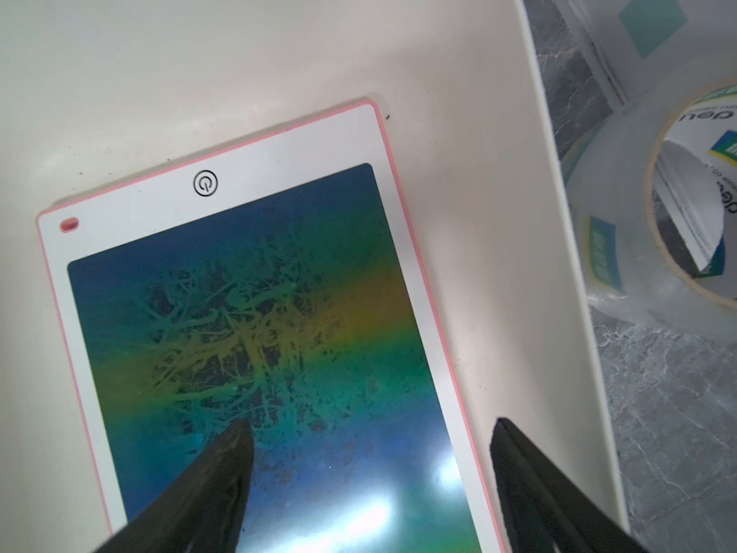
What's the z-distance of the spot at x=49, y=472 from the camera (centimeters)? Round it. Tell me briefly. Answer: 17 centimeters.
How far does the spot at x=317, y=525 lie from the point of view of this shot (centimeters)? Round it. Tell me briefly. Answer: About 16 centimeters.
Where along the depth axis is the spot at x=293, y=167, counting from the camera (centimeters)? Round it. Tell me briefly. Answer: Depth: 16 centimeters.
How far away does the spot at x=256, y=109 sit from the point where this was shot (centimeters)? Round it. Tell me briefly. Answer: Approximately 16 centimeters.
